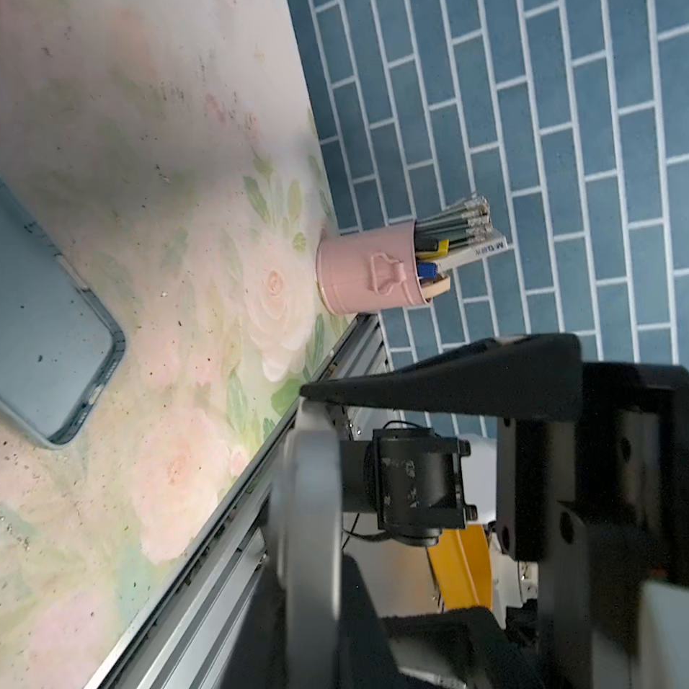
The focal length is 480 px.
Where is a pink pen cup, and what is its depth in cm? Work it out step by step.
Location: (364, 264)
Opposite edges: (362, 232), (375, 311)
Span in pixels = √((375 - 362)² + (311 - 232)²) = 80 px
True span ≈ 8.8 cm
Depth = focal length × true span / span in pixels = 480 × 8.8 / 80 = 52.8 cm
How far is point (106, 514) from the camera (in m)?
0.271
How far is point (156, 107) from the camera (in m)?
0.347
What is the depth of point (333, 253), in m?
0.573
